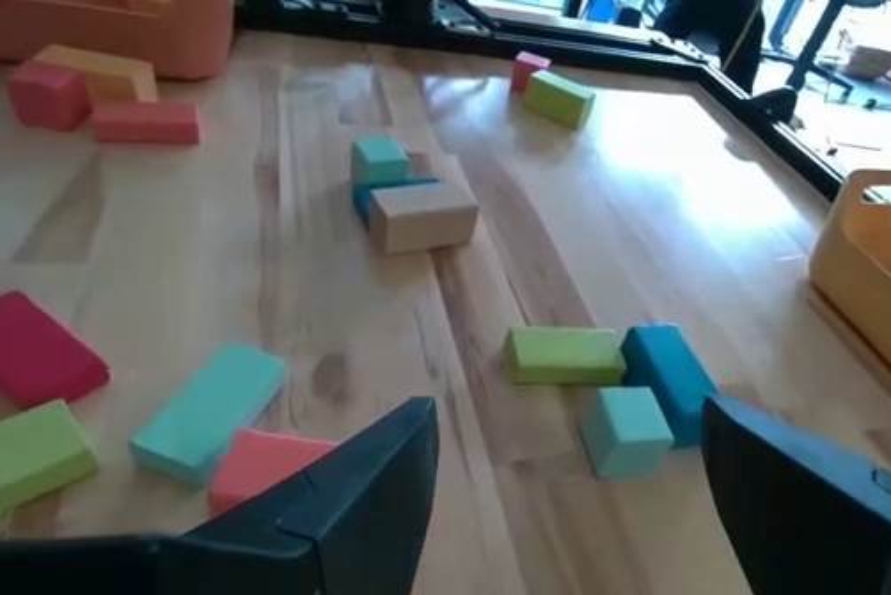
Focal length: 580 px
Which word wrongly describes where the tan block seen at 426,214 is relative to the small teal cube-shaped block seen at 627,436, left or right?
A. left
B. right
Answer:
B. right
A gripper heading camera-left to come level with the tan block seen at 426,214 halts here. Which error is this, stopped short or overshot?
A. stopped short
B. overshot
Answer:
A. stopped short
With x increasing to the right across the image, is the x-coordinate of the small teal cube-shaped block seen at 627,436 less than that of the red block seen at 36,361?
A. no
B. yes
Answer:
A. no
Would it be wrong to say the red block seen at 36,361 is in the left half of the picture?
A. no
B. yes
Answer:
A. no
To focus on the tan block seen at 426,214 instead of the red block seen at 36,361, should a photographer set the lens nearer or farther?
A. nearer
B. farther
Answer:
B. farther
